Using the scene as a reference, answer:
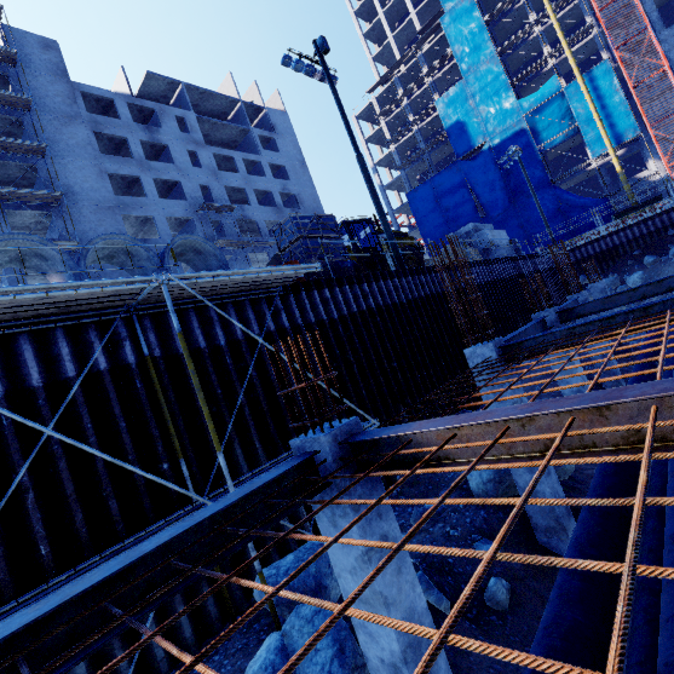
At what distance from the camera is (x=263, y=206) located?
45234 mm

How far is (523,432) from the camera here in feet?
10.0

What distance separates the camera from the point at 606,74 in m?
39.0

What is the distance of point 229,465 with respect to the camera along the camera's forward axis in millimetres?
8019

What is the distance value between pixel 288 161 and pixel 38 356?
50.8 metres

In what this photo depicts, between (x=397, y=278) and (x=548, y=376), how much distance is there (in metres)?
8.04

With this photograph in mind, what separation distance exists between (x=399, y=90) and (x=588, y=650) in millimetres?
62359

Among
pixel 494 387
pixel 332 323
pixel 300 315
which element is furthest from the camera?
pixel 332 323

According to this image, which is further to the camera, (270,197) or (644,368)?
(270,197)

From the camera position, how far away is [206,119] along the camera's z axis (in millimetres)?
43295

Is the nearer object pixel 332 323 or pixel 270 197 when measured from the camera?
pixel 332 323

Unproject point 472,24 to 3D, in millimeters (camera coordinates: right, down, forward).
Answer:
(15395, -35815, 45411)

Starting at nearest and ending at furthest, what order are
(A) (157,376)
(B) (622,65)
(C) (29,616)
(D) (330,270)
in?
(C) (29,616) < (A) (157,376) < (D) (330,270) < (B) (622,65)

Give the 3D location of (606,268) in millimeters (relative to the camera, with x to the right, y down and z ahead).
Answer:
(24644, -6324, 36828)

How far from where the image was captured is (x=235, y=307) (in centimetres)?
932

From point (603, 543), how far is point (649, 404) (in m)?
4.09

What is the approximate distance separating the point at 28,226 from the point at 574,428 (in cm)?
3952

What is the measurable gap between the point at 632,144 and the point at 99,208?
50768mm

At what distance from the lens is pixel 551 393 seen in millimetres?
15197

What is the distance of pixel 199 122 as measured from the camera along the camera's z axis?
43.4 meters

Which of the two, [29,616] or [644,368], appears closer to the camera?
[29,616]

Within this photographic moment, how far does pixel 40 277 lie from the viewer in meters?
30.7

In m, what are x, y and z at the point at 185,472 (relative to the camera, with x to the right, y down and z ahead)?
(-2.84, 2.53, 7.07)
